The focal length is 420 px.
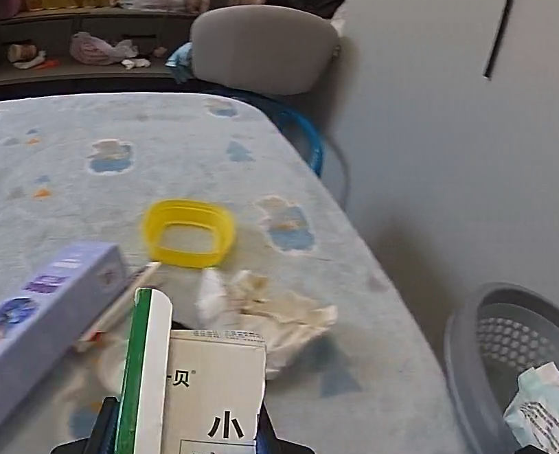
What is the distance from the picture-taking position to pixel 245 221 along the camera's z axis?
1.258ft

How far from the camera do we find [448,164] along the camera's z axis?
711 mm

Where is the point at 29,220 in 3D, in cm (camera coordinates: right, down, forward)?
(-21.1, -1.3, 31.9)

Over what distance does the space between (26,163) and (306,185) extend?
0.31m

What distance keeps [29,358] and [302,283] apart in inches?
8.28

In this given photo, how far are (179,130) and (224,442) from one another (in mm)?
481

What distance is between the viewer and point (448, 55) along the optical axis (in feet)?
2.25

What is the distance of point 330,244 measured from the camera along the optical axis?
15.20 inches

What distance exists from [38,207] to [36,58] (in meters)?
1.16

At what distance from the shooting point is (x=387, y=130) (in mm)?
876

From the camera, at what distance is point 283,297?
0.866ft

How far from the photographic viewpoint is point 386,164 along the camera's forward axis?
34.93 inches

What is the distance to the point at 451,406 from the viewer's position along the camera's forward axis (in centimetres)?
26.9

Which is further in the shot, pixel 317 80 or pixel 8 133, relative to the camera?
pixel 317 80

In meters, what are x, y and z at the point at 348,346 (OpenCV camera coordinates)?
(0.051, 0.082, 0.291)

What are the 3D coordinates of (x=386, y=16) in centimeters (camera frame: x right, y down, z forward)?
(25.4, -46.8, 83.4)

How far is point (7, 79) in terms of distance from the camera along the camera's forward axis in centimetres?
104.8

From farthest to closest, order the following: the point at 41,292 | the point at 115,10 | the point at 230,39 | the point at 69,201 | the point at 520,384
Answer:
the point at 115,10
the point at 230,39
the point at 69,201
the point at 41,292
the point at 520,384

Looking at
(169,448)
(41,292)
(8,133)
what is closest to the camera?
(169,448)

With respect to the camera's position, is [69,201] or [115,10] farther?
[115,10]

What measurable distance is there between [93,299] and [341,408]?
0.550 feet

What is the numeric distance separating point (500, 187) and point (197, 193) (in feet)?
1.54

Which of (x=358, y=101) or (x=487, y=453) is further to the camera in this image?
(x=358, y=101)
